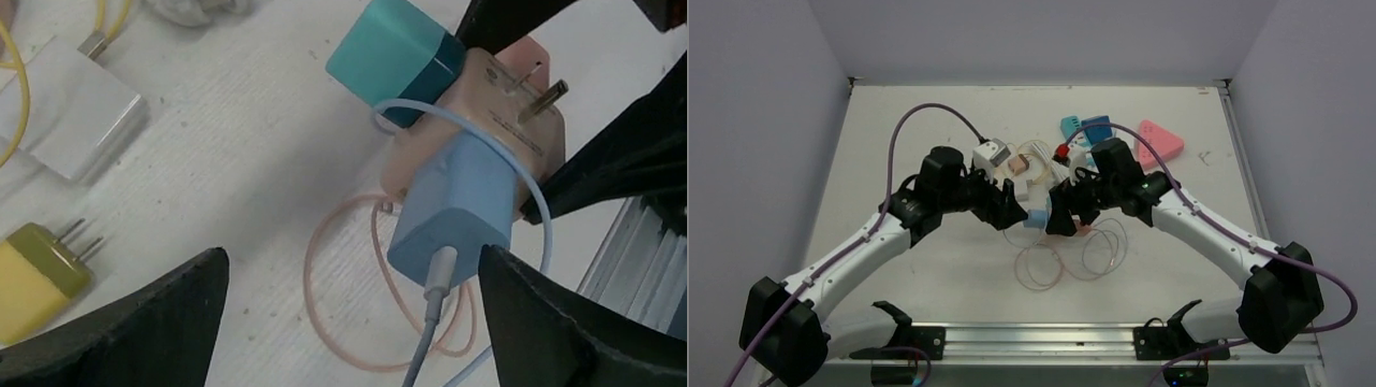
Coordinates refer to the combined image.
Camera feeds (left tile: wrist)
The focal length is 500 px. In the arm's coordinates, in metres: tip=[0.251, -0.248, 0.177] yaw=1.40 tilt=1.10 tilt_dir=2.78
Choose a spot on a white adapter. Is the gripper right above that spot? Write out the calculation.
White adapter: pixel (73, 106)
Where the gripper would land: (263, 266)
Error right in the image: about -0.105 m
Error up in the image: about 0.076 m
Image right, in the arm's axes = (cos(yaw), sin(yaw)) = (cos(1.40), sin(1.40)) = (0.170, 0.985)
Image up, in the arm's axes = (-sin(yaw), cos(yaw)) = (-0.985, 0.170)
Move = error right * image right + error up * image up = -0.105 * (0.170, 0.985) + 0.076 * (-0.985, 0.170) = (-0.093, -0.091) m
Target = tip + move = (0.251, -0.248) + (-0.093, -0.091) = (0.158, -0.339) m
Distance to move = sqrt((-0.093)^2 + (-0.091)^2) = 0.130 m
Lined up (within 0.02 m)? 0.130 >= 0.02, so no
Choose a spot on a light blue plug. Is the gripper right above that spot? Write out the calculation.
Light blue plug: pixel (458, 204)
Where the gripper would land: (263, 266)
Error right in the image: about 0.028 m
Error up in the image: about 0.015 m
Image right, in the arm's axes = (cos(yaw), sin(yaw)) = (cos(1.40), sin(1.40)) = (0.170, 0.985)
Image up, in the arm's axes = (-sin(yaw), cos(yaw)) = (-0.985, 0.170)
Move = error right * image right + error up * image up = 0.028 * (0.170, 0.985) + 0.015 * (-0.985, 0.170) = (-0.010, 0.030) m
Target = tip + move = (0.251, -0.248) + (-0.010, 0.030) = (0.241, -0.218) m
Distance to move = sqrt((-0.010)^2 + 0.030^2) = 0.032 m
Lined up (within 0.02 m)? 0.032 >= 0.02, so no
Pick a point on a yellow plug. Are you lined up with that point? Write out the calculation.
Yellow plug: pixel (16, 282)
Where the gripper would land: (263, 266)
Error right in the image: about -0.118 m
Error up in the image: about -0.010 m
Image right, in the arm's axes = (cos(yaw), sin(yaw)) = (cos(1.40), sin(1.40)) = (0.170, 0.985)
Image up, in the arm's axes = (-sin(yaw), cos(yaw)) = (-0.985, 0.170)
Move = error right * image right + error up * image up = -0.118 * (0.170, 0.985) + (-0.010) * (-0.985, 0.170) = (-0.010, -0.118) m
Target = tip + move = (0.251, -0.248) + (-0.010, -0.118) = (0.241, -0.366) m
Distance to move = sqrt((-0.010)^2 + (-0.118)^2) = 0.118 m
Lined up (within 0.02 m)? 0.118 >= 0.02, so no
